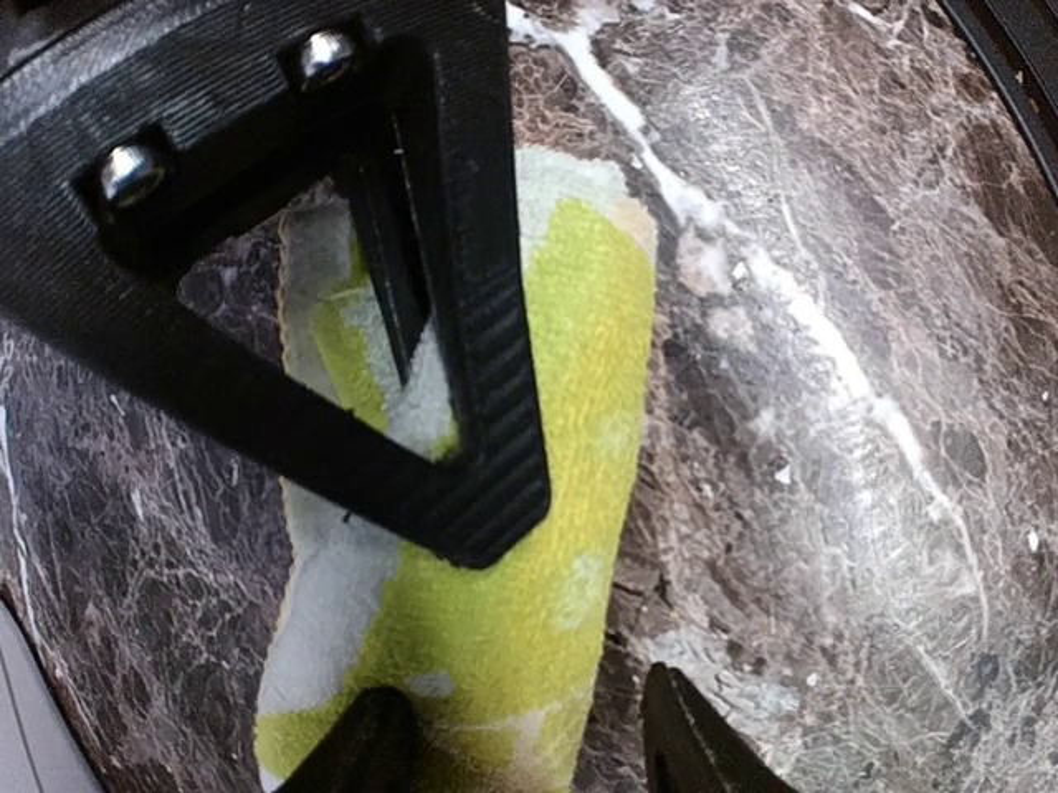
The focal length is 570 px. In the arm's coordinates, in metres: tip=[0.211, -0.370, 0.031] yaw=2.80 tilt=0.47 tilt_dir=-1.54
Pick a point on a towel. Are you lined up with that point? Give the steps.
Towel: at (493, 651)
Going straight down, the gripper lands at: (528, 698)
Gap right in the picture ≈ -0.002 m
Gap up in the picture ≈ 0.018 m
Picture right, in the arm's axes = (cos(yaw), sin(yaw)) = (cos(2.80), sin(2.80)) = (-0.942, 0.335)
Picture up, in the arm's axes = (-sin(yaw), cos(yaw)) = (-0.335, -0.942)
Move = gap right × picture right + gap up × picture up = -0.002 × (-0.942, 0.335) + 0.018 × (-0.335, -0.942) = (-0.004, -0.018) m
Target = tip + move = (0.211, -0.370) + (-0.004, -0.018) = (0.207, -0.388) m
Length of the move = √((-0.004)² + (-0.018)²) = 0.018 m
Lined up (within 0.02 m)? 0.018 < 0.02, so yes
